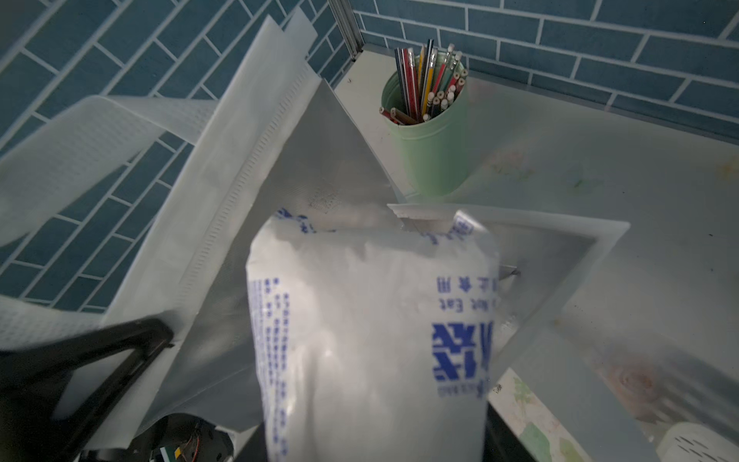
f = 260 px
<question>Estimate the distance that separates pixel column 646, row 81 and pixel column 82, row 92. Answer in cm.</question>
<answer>81.1 cm.</answer>
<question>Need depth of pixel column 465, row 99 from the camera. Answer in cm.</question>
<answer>30.7 cm.</answer>
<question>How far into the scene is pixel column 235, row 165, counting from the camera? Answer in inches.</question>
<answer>5.1 in.</answer>
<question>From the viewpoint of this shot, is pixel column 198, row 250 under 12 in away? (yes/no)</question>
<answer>Yes.</answer>
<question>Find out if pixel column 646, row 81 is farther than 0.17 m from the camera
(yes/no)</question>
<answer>Yes.</answer>
